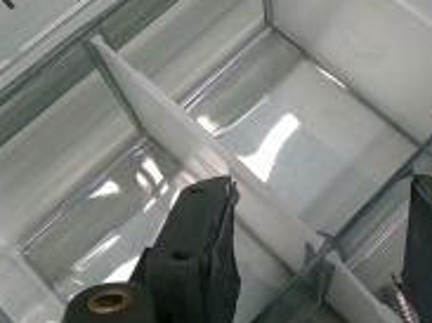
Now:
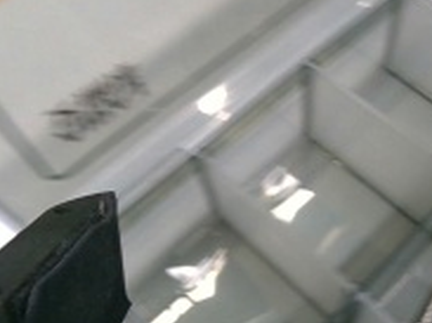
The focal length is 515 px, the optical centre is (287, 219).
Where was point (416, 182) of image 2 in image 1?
[419, 83]
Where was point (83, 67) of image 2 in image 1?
out of view
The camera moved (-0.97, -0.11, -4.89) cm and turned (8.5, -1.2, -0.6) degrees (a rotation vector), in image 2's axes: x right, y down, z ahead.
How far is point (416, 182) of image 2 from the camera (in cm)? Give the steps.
Same point in image 1: (419, 83)
Lens distortion: small
Corrected for the turn = (419, 83) rotated by (-8.5, 1.2, 0.6) degrees = (428, 163)
Disparity in y = 163 − 182 = -19 px
Pixels from centre = 163 − 219 = -56 px
Depth = (focal length × move down − pixels from centre × move ahead) ÷ disparity = (515 × (-0.11) − (-56) × (-4.89)) ÷ (-19) = (-56.65 − 273.84) ÷ (-19) = -330.49 ÷ (-19) = 17.4 cm
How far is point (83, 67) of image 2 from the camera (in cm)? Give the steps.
Same point in image 1: out of view, so can't triangulate
Estimated depth ≈ 22.8 cm
